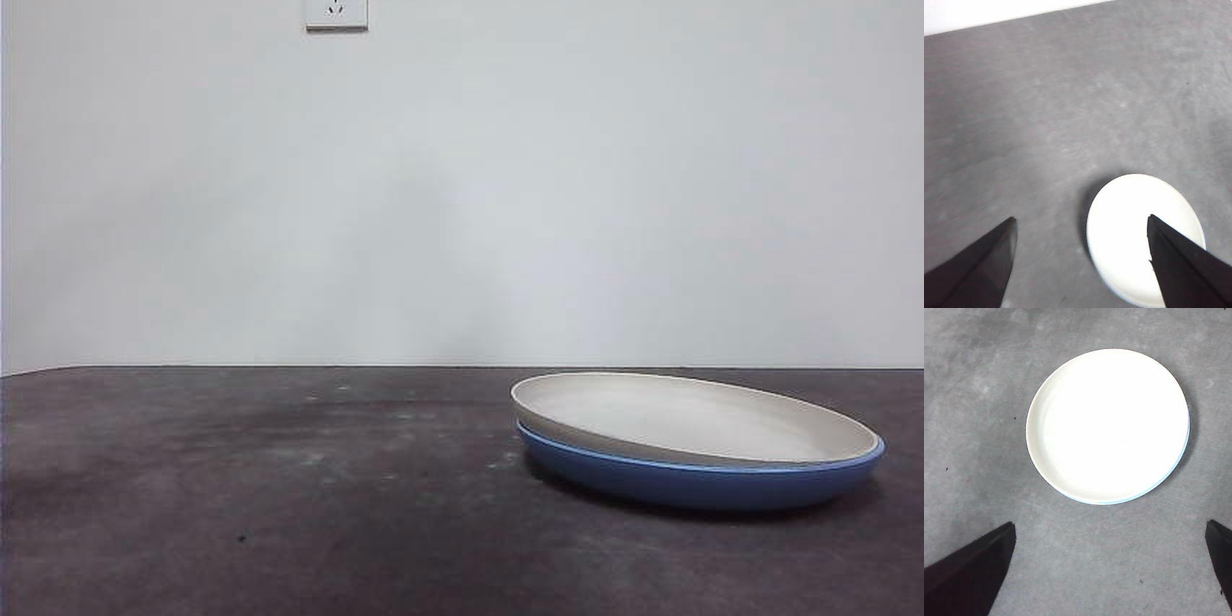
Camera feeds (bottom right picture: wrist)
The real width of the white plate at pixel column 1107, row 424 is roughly 21 centimeters.
